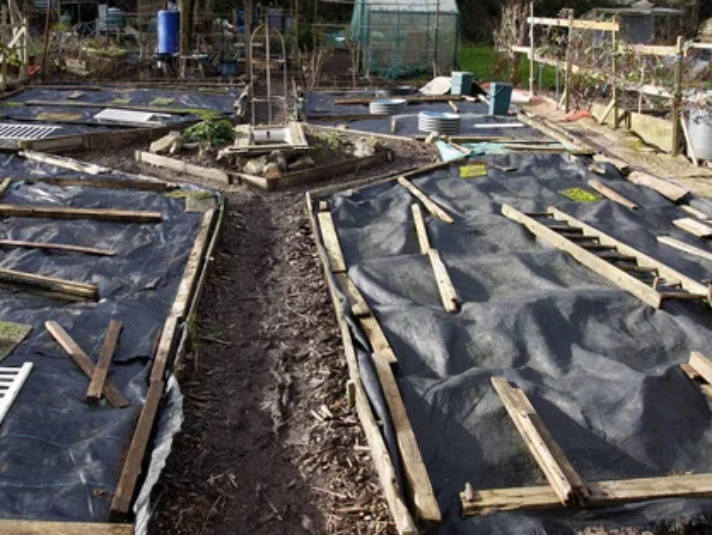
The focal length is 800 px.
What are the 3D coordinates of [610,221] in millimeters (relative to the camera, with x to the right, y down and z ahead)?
(2300, -419, 7314)

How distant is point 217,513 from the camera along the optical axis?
380cm

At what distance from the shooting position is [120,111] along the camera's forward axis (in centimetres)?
1254

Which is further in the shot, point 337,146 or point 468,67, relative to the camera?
point 468,67

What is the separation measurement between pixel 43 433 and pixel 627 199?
19.8ft

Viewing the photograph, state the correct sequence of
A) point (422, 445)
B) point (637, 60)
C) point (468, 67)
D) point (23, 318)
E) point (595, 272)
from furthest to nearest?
point (468, 67) → point (637, 60) → point (595, 272) → point (23, 318) → point (422, 445)

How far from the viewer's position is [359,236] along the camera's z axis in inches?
278

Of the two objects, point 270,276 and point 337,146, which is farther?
point 337,146

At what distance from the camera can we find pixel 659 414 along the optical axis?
4.12 meters

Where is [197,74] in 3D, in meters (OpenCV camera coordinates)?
(-3.70, -4.49, 18.43)

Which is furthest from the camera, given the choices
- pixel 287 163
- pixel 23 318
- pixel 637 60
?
pixel 637 60

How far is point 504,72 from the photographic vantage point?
2080cm

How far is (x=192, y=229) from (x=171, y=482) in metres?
3.57

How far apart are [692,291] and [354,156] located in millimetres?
5797

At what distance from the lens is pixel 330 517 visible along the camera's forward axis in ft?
12.4

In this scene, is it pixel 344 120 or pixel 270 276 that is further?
pixel 344 120

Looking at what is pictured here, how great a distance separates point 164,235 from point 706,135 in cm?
675

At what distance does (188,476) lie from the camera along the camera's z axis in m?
4.06

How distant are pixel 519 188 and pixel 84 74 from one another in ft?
40.7

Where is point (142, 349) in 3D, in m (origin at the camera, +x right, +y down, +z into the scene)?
(-1.32, 0.51, 4.93)

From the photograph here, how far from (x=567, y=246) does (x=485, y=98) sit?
916 cm

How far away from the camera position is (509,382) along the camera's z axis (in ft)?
14.3

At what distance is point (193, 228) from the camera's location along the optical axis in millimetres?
7253
